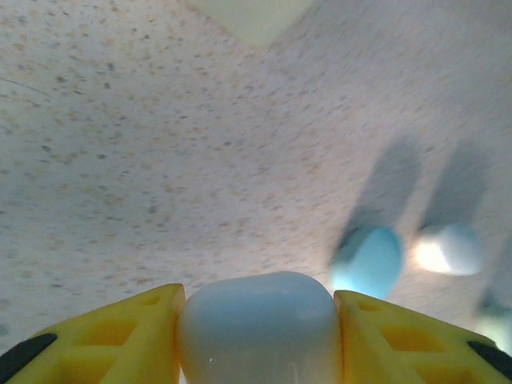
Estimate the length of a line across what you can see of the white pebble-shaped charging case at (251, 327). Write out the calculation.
Real size ~ 3.9 cm
Opposite edges: (179, 327), (338, 327)
Size in pixels = 338 - 179 = 159 px
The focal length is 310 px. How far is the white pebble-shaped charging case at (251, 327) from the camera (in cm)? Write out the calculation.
Depth = focal length * real size / size in pixels = 310 * 3.9 / 159 = 7.6 cm
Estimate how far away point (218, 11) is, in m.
0.198
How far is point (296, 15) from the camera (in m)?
0.192
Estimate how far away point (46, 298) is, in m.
0.149
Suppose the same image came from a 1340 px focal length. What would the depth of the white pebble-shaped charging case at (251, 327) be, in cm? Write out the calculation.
Depth = focal length * real size / size in pixels = 1340 * 3.9 / 159 = 32.9 cm
